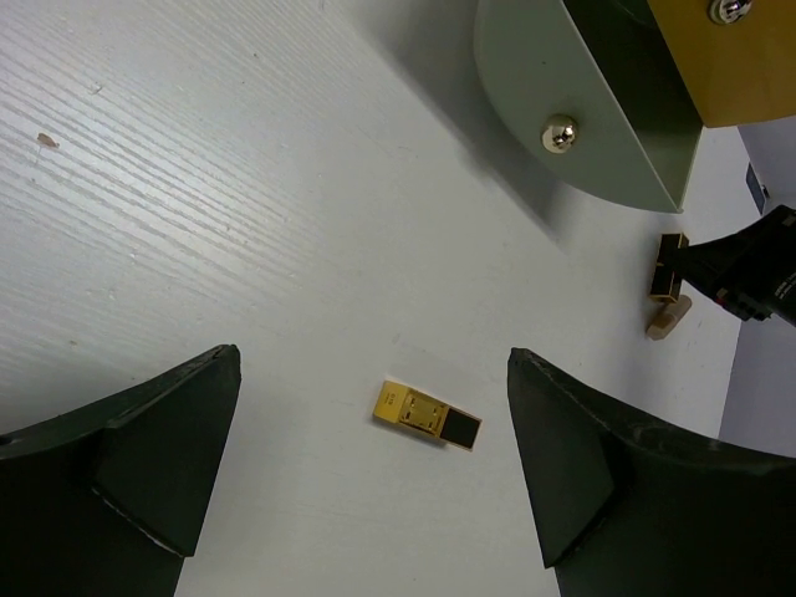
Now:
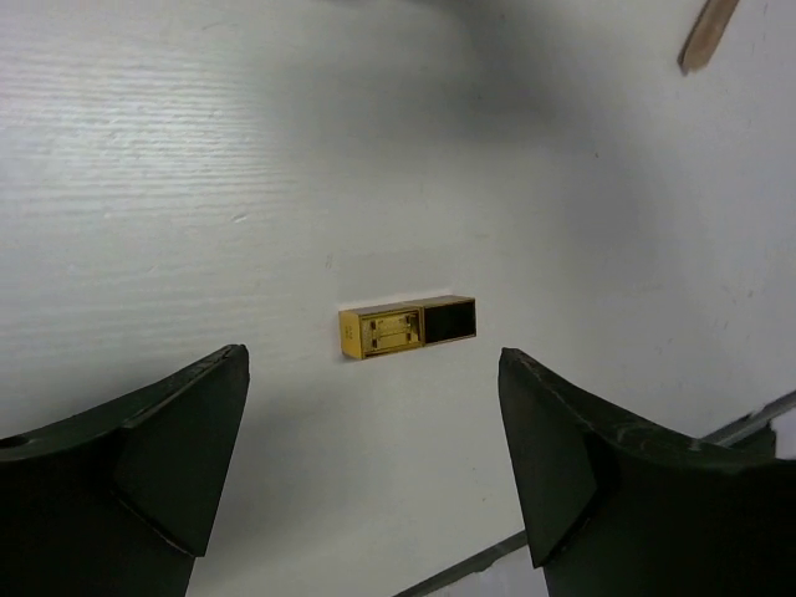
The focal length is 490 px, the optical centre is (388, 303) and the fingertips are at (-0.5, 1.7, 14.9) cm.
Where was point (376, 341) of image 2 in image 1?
[409, 414]
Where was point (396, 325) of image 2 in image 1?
[426, 410]
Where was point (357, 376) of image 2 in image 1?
[374, 440]
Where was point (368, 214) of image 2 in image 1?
[434, 320]
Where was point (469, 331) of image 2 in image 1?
[470, 444]
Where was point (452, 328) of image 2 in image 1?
[458, 436]
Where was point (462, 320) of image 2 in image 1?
[467, 433]
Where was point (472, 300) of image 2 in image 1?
[479, 421]
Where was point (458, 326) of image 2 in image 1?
[463, 437]
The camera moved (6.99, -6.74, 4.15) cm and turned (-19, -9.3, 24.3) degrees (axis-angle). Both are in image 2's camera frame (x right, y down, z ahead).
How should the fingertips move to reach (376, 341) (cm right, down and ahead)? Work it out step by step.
Match in image 1: (409, 414)
Lens distortion: small
With the camera's turn undone = (409, 414) rotated by (19, 9.3, -24.3) degrees = (498, 219)
Shift in x = 498 − 376 = 122 px
Pixels from centre = 498 − 388 = 110 px
Depth = (focal length × move right − pixels from centre × move ahead) / shift = (490 × 6.99 − 110 × 4.15) / 122 = (3425.1 − 456.5) / 122 = 2968.6 / 122 = 24.3 cm
Right of the camera = (x − centre x) × depth / focal length = (376 − 388) × 24.3 / 490 = -0.6 cm
Down from the camera = (y − centre y) × depth / focal length = (341 − 303) × 24.3 / 490 = 1.9 cm
From the fingertips = (right, down, depth) − fingertips = (-0.6, 1.9, 24.3) − (-0.5, 1.7, 14.9) = (-0.1, 0.2, 9.4) cm
Would closing now pinch that exact spot? no
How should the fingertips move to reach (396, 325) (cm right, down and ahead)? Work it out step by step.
Match in image 1: (426, 410)
Lens distortion: small
With the camera's turn undone = (426, 410) rotated by (19, 9.3, -24.3) degrees = (513, 208)
Shift in x = 513 − 396 = 117 px
Pixels from centre = 513 − 388 = 125 px
Depth = (focal length × move right − pixels from centre × move ahead) / shift = (490 × 6.99 − 125 × 4.15) / 117 = (3425.1 − 518.75) / 117 = 2906.35 / 117 = 24.8 cm
Right of the camera = (x − centre x) × depth / focal length = (396 − 388) × 24.8 / 490 = 0.4 cm
Down from the camera = (y − centre y) × depth / focal length = (325 − 303) × 24.8 / 490 = 1.1 cm
From the fingertips = (right, down, depth) − fingertips = (0.4, 1.1, 24.8) − (-0.5, 1.7, 14.9) = (0.9, -0.6, 9.9) cm
Would closing now pinch that exact spot? no
